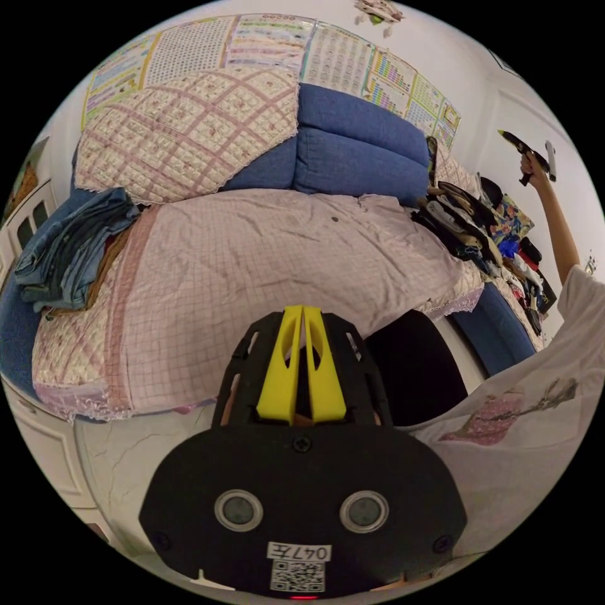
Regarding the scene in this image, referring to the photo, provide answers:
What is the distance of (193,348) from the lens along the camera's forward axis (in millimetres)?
300

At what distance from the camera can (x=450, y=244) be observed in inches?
31.99

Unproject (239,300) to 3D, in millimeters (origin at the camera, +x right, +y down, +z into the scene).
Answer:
(-146, -14, 375)

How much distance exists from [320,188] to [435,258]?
695mm

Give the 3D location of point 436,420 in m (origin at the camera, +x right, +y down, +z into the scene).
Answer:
(0.339, 0.297, 0.327)

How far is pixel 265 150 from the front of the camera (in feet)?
1.970

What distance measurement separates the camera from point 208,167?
544 millimetres

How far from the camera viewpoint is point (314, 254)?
1.714 feet

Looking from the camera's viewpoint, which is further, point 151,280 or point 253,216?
point 253,216

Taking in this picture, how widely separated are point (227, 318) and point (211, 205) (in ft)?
1.844

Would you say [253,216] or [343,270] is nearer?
[343,270]

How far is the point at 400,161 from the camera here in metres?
0.863

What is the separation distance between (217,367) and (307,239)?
468 mm

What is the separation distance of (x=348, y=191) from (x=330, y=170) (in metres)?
0.170

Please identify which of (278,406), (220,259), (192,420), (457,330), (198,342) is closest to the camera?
(278,406)

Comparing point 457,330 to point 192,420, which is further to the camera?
point 457,330

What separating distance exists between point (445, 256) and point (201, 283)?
1.082 m

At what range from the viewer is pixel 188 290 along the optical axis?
1.196ft

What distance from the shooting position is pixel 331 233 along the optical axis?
0.623 meters

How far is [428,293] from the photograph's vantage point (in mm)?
527

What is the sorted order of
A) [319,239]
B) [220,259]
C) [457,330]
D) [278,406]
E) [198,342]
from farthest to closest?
[457,330]
[319,239]
[220,259]
[198,342]
[278,406]

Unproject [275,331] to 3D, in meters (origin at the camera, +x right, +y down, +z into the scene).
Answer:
(-0.017, 0.014, 0.097)

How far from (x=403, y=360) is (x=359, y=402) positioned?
1.380ft
